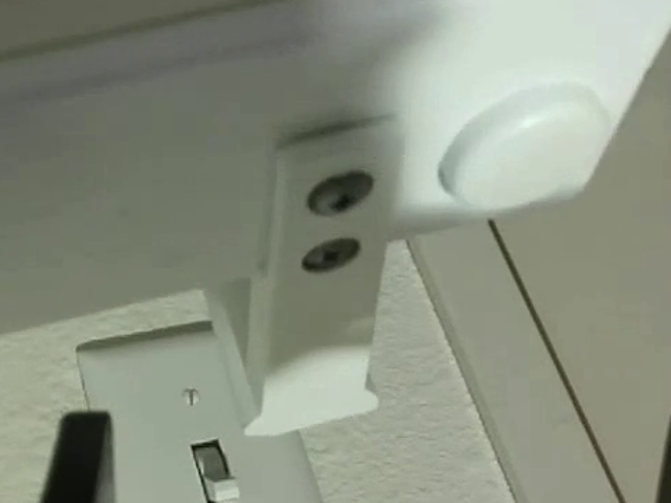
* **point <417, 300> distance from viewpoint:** 43.6 centimetres
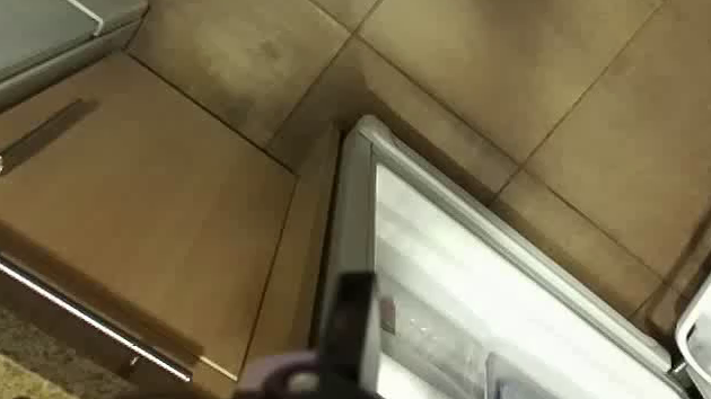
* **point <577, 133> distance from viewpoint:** 131.9 centimetres
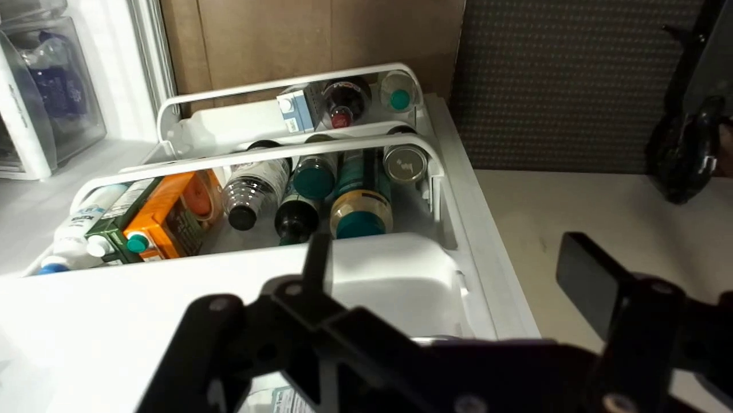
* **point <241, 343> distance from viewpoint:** 10.7 centimetres
